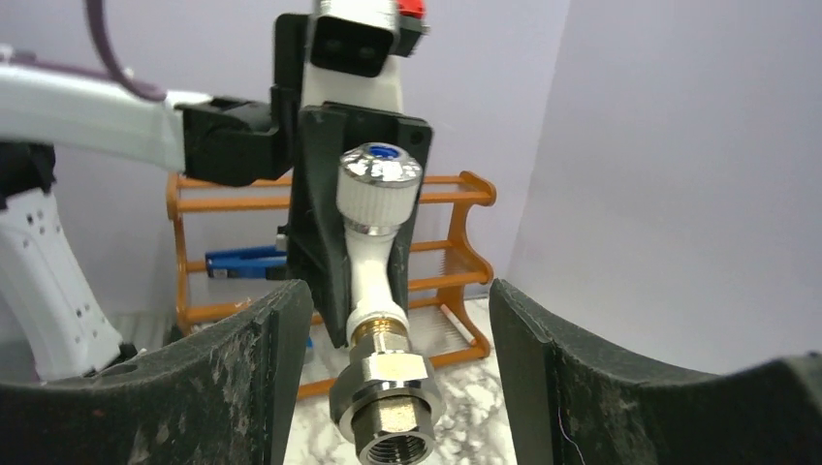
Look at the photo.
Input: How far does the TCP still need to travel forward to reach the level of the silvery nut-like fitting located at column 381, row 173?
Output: 6.1 centimeters
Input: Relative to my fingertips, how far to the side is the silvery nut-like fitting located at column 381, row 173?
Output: left 0.9 centimeters
